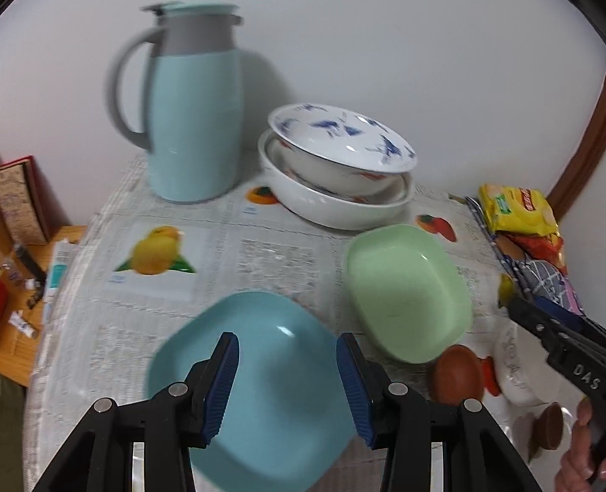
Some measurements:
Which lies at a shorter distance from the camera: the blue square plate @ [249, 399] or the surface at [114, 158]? The blue square plate @ [249, 399]
